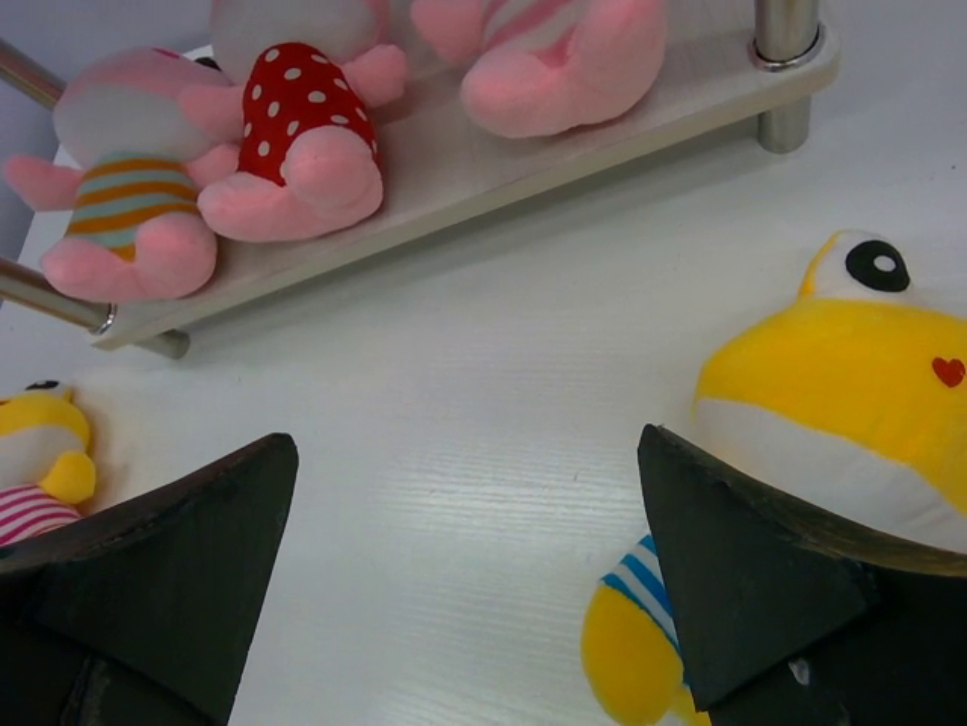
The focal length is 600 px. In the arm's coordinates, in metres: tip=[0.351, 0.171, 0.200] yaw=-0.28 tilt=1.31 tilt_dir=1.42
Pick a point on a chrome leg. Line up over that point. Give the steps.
Chrome leg: pixel (787, 41)
Spot straight below the gripper: (630, 533)
Error right in the picture ≈ 0.108 m
Error up in the picture ≈ 0.187 m
Picture right, in the arm's axes = (cos(yaw), sin(yaw)) = (cos(-0.28), sin(-0.28)) = (0.961, -0.276)
Picture up, in the arm's axes = (-sin(yaw), cos(yaw)) = (0.276, 0.961)
Move = error right × picture right + error up × picture up = 0.108 × (0.961, -0.276) + 0.187 × (0.276, 0.961) = (0.155, 0.150) m
Goal = tip + move = (0.351, 0.171) + (0.155, 0.150) = (0.506, 0.321) m
Length of the move = √(0.155² + 0.150²) = 0.216 m
Lined up before moving (within 0.02 m)? 0.216 ≥ 0.02, so no
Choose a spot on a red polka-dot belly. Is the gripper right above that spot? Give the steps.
Red polka-dot belly: pixel (296, 91)
Spot straight below the gripper: (630, 533)
Error right in the picture ≈ -0.105 m
Error up in the picture ≈ 0.196 m
Picture right, in the arm's axes = (cos(yaw), sin(yaw)) = (cos(-0.28), sin(-0.28)) = (0.961, -0.276)
Picture up, in the arm's axes = (-sin(yaw), cos(yaw)) = (0.276, 0.961)
Move = error right × picture right + error up × picture up = -0.105 × (0.961, -0.276) + 0.196 × (0.276, 0.961) = (-0.047, 0.217) m
Goal = tip + move = (0.351, 0.171) + (-0.047, 0.217) = (0.304, 0.388) m
Length of the move = √((-0.047)² + 0.217²) = 0.222 m
Lined up (within 0.02 m)? 0.222 ≥ 0.02, so no
